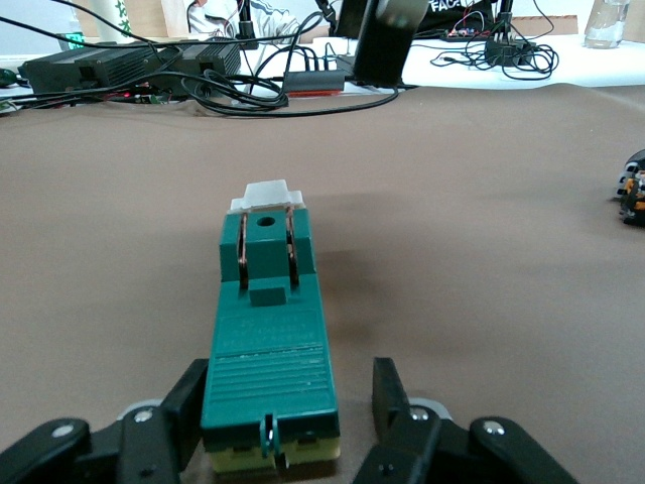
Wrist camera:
Question: How far away does the load switch at column 269, row 352 sit from the point where this was shot?
Answer: 14.1 cm

Question: i need the depth for the spot at column 562, row 129
Answer: 42.6 cm

Question: how far away is the spot at column 286, row 342 from the camera in this shot
Answer: 14.4 cm

Question: Which is the more faraway one, the spot at column 70, row 124 or the spot at column 550, row 339?
Answer: the spot at column 70, row 124

Question: Could you estimate how far the spot at column 384, row 222 is from the camera?
Answer: 27.2 cm

Question: How much farther away does the spot at column 75, row 339 sit than the spot at column 546, row 392?
Answer: 3.2 cm

Question: Work out how far the spot at column 562, row 129 is from the load switch at column 269, row 352.
Answer: 43.3 cm

